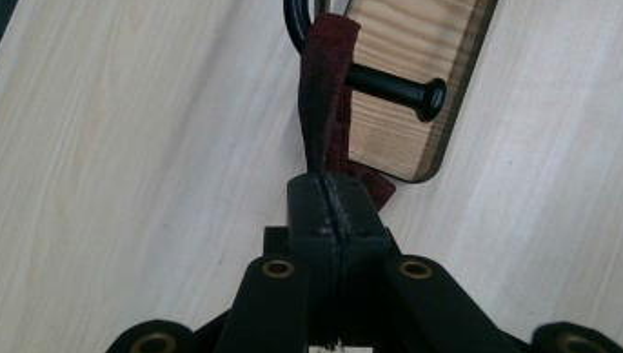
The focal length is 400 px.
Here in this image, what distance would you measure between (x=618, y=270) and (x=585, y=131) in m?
0.101

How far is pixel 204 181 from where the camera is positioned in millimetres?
309

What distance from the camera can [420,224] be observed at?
0.300m

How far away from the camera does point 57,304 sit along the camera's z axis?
1.016 ft

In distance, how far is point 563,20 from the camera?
1.004 feet

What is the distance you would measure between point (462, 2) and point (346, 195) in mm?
265

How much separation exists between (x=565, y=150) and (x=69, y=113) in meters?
0.392

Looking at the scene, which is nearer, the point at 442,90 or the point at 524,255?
the point at 442,90

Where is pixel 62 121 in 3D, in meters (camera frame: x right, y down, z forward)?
(-0.211, -0.047, 0.320)

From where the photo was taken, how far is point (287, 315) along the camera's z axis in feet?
0.198

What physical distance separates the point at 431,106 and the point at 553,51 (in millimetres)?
249

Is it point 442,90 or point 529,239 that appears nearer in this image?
point 442,90

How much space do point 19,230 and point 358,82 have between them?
1.134 ft

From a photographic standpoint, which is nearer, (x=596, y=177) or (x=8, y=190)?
(x=596, y=177)

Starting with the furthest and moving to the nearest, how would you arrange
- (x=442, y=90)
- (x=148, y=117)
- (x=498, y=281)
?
(x=148, y=117), (x=498, y=281), (x=442, y=90)

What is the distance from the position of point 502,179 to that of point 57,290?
0.363 meters

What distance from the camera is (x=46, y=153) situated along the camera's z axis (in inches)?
12.54

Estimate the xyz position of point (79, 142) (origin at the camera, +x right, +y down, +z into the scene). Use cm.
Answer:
(-19.5, -2.8, 31.7)

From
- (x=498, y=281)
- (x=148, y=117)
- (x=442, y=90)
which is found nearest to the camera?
(x=442, y=90)

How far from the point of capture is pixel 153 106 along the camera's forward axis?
1.038 ft

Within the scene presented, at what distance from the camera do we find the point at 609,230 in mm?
294

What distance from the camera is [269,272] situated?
0.236 feet

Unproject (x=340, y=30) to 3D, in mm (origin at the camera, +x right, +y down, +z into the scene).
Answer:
(7, -34, 94)
